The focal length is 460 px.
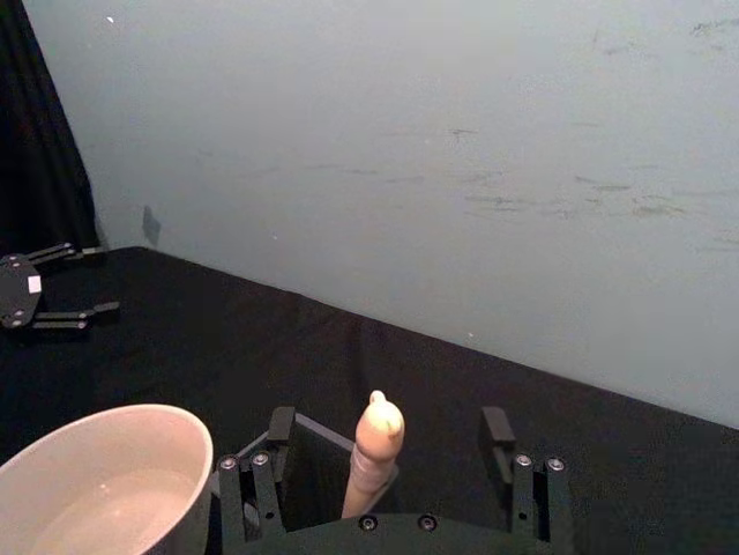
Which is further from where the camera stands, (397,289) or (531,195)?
(397,289)

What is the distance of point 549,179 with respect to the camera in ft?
1.23

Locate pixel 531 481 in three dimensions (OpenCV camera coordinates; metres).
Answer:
(0.047, 0.058, 0.128)

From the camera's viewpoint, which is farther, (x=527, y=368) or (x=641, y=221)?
(x=527, y=368)

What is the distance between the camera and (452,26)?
374mm

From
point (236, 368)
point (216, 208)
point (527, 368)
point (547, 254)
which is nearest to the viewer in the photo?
point (547, 254)

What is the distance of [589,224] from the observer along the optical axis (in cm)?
36.9

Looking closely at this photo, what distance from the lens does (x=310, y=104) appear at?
0.49m

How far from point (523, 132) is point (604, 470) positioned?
0.27m

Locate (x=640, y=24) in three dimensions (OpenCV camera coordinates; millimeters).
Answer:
(182, -169, 301)

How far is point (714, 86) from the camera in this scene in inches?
11.43

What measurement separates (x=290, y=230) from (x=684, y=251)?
425 millimetres

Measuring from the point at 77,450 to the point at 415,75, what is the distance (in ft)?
1.29

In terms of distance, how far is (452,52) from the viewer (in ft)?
1.25

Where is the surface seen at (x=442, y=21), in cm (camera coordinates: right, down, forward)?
(6.3, -21.4, 37.7)

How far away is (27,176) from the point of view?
0.85 meters

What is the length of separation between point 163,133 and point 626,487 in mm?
715

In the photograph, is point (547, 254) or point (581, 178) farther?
point (547, 254)

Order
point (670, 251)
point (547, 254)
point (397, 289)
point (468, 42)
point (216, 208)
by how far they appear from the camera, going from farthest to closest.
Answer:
point (216, 208)
point (397, 289)
point (547, 254)
point (468, 42)
point (670, 251)

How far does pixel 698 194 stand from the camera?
317mm

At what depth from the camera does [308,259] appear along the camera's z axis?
0.59 m

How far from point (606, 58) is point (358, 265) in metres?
0.32

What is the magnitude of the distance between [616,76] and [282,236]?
1.369ft
